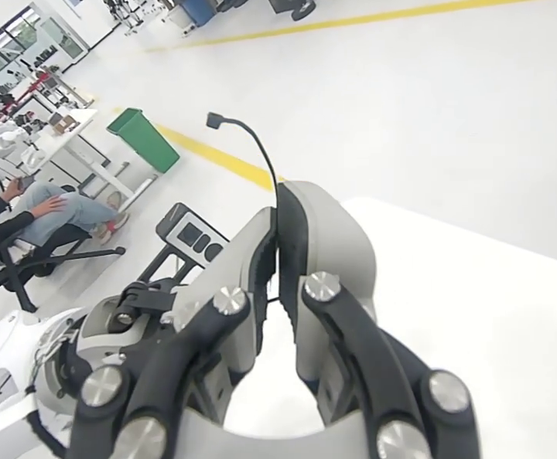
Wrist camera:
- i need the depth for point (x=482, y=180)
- Depth: 1221 millimeters.
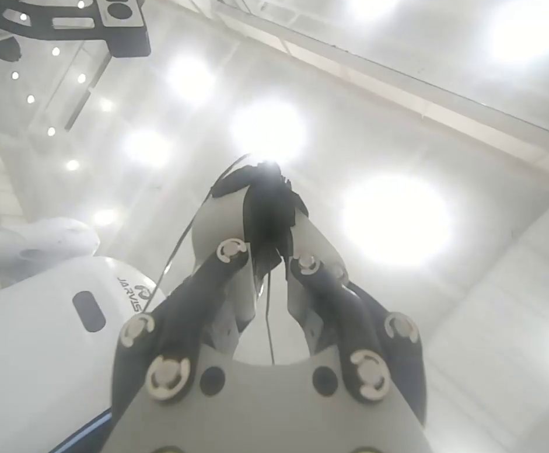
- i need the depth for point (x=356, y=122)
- Depth: 2573 millimeters.
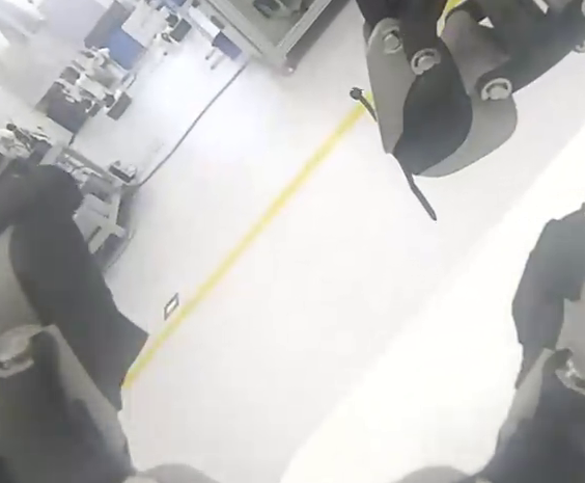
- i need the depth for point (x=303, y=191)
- Depth: 2128 millimeters.
